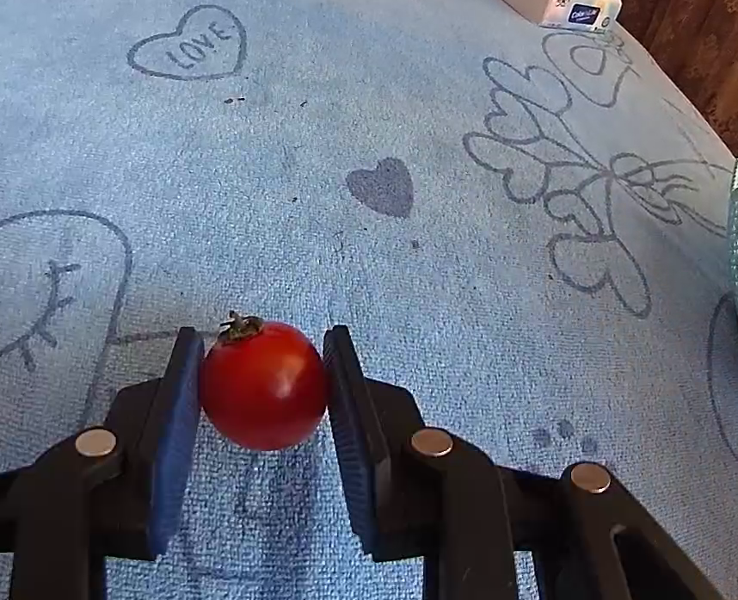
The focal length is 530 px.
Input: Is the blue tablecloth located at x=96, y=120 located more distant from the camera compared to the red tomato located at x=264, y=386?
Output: yes
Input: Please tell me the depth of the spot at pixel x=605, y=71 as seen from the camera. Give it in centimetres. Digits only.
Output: 40.3
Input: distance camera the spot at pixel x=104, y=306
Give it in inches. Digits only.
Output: 5.7
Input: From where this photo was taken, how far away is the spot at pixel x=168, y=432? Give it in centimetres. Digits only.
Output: 8.3
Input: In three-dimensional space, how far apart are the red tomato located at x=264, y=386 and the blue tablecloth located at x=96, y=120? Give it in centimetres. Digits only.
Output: 14.8
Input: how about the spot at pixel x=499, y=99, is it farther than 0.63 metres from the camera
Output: no
